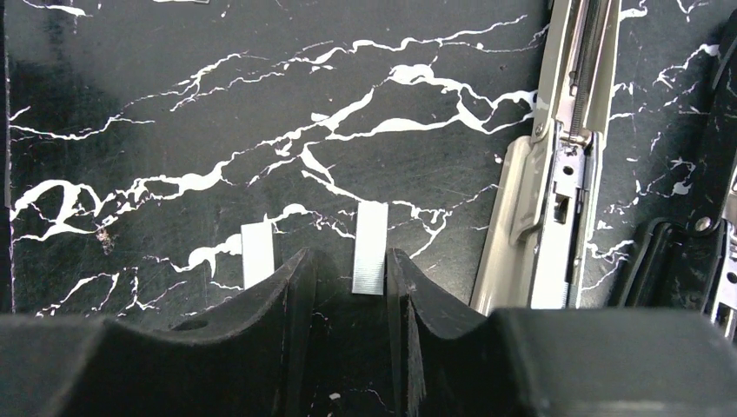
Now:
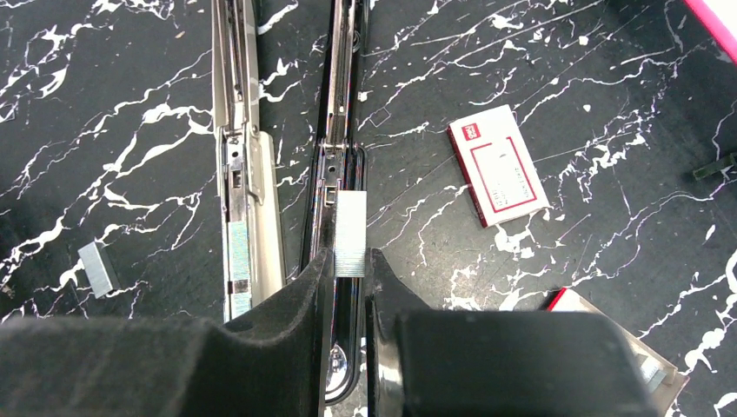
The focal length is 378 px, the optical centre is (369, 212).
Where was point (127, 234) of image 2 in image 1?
[317, 228]
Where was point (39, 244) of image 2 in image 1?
[178, 189]
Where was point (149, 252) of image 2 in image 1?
[344, 272]
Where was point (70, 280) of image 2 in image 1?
[206, 263]
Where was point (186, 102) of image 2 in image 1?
[459, 77]
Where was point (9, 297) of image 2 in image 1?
[103, 251]
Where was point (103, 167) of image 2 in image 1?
[312, 116]
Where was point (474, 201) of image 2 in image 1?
out of view
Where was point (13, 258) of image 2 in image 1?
[131, 193]
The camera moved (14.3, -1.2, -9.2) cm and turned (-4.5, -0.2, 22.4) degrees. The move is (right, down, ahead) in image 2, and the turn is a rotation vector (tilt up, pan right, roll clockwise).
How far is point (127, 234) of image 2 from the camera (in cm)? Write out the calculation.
Match in image 1: (317, 228)
Lens distortion: small
With the camera's turn undone = (317, 228) rotated by (4.5, 0.2, -22.4) degrees = (323, 217)
Parallax in x = 323 - 127 = 196 px
Pixels from centre = 323 - 369 = -46 px
Depth = (focal length * move right - pixels from centre * move ahead) / parallax = (378 * 14.3 - (-46) * (-9.2)) / 196 = (5405.4 - 423.2) / 196 = 4982.2 / 196 = 25.4 cm
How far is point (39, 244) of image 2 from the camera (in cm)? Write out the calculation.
Match in image 1: (178, 189)
Lens distortion: small
With the camera's turn undone = (178, 189) rotated by (4.5, 0.2, -22.4) degrees = (180, 234)
Parallax in x = 180 - 39 = 141 px
Pixels from centre = 180 - 369 = -189 px
Depth = (focal length * move right - pixels from centre * move ahead) / parallax = (378 * 14.3 - (-189) * (-9.2)) / 141 = (5405.4 - 1738.8) / 141 = 3666.6 / 141 = 26.0 cm
